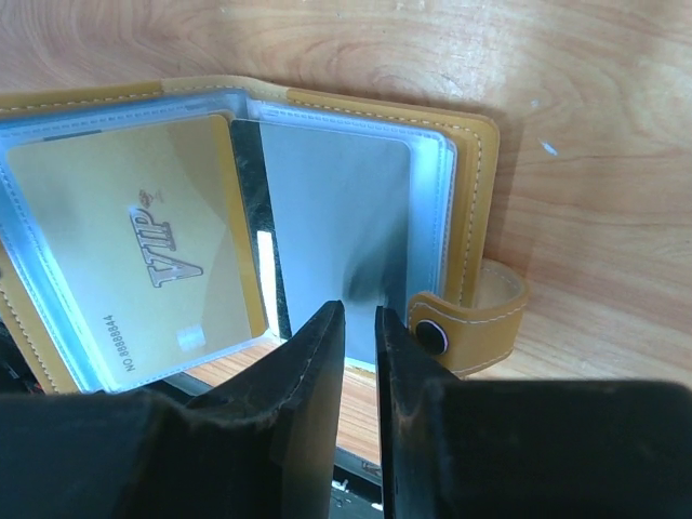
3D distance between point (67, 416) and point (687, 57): 11.1 cm
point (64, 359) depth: 15.3 cm
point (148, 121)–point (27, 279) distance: 5.7 cm
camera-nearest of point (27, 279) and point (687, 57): point (687, 57)
